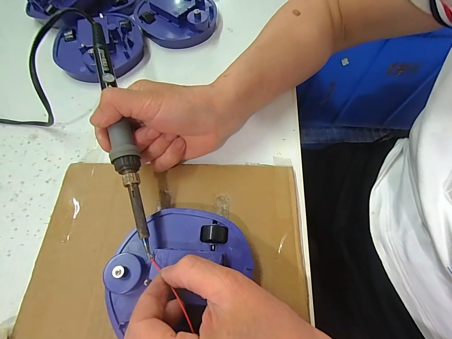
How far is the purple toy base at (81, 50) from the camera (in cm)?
30.8
